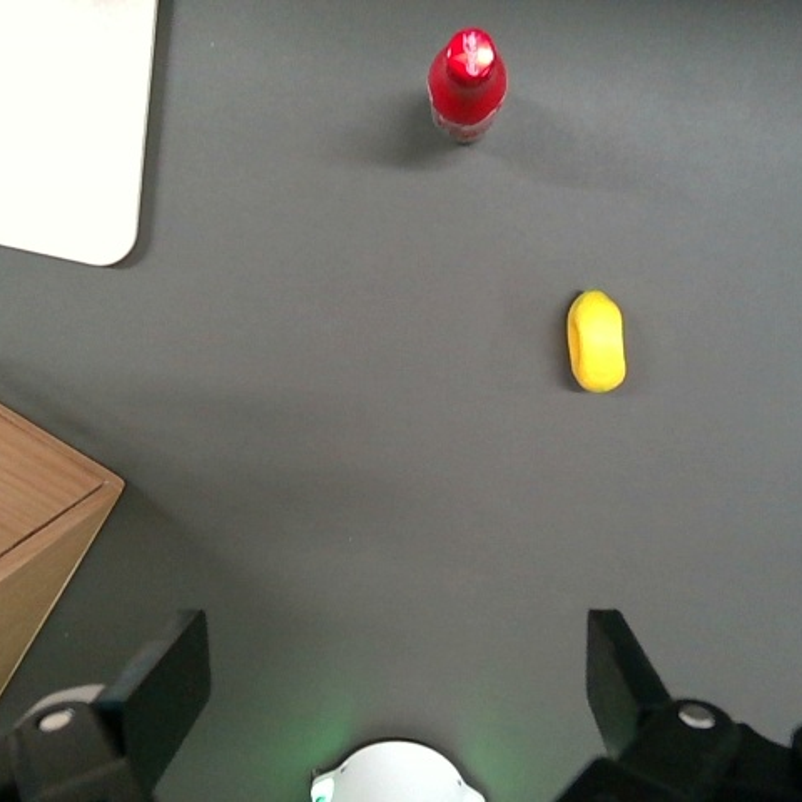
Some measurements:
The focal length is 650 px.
forward gap from the gripper tips along the gripper's pointing direction to the bottle: 22 centimetres
the bottle lateral offset from jaws: 3 centimetres to the right
Hand cam up/down from the gripper's centerline for the bottle: Up
